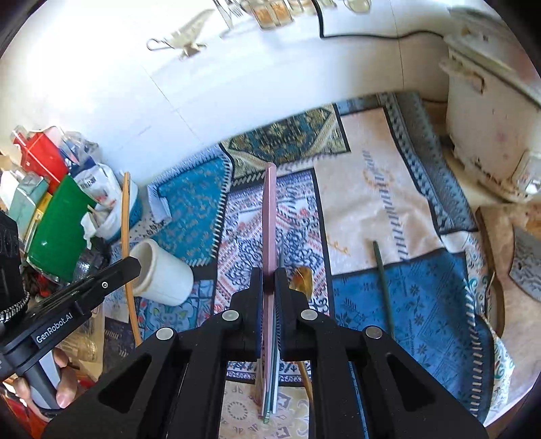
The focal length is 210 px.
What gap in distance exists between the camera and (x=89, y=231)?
1.306 feet

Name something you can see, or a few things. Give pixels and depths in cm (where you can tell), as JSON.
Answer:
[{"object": "cup", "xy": [162, 273], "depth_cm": 26.9}, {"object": "green box", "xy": [57, 229]}, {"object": "pink chopstick", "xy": [270, 216], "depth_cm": 13.2}, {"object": "dark green chopstick", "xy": [382, 280], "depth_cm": 21.9}]

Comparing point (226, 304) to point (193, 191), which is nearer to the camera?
point (226, 304)

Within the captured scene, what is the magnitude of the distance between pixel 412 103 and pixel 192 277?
50.9 cm

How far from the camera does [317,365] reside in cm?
5.1

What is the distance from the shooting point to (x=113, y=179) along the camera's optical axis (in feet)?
1.306

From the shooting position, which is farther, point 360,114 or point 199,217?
point 199,217

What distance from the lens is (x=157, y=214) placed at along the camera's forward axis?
42.8 cm

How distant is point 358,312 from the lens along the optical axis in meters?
0.214

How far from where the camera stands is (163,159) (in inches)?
18.27

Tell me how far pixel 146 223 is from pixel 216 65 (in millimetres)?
397

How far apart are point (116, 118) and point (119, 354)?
0.534m

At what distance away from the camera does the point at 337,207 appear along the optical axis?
298 millimetres

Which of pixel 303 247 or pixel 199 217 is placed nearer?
pixel 303 247

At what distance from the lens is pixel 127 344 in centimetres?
31.7

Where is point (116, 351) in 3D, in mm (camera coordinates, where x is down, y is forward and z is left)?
(292, 317, 335)

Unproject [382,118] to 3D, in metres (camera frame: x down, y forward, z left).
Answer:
(-0.198, 0.311, -0.222)

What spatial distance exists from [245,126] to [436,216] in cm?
37.7
